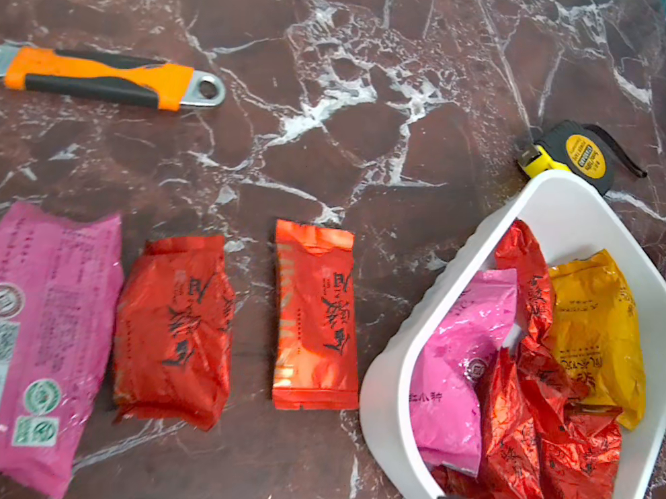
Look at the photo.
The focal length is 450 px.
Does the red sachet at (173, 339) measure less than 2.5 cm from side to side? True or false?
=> False.
